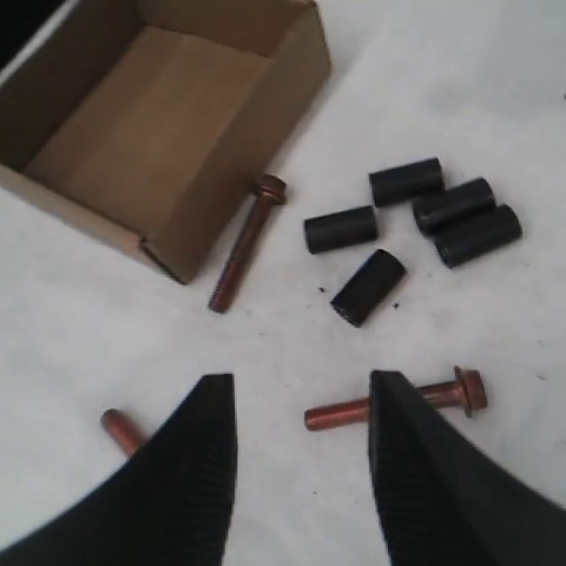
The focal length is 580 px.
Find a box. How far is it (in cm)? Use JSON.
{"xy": [151, 118], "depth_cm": 36.8}
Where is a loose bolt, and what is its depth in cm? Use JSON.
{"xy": [344, 414], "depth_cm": 25.2}
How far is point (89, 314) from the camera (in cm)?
31.3
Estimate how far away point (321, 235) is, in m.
0.285
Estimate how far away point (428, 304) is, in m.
0.274
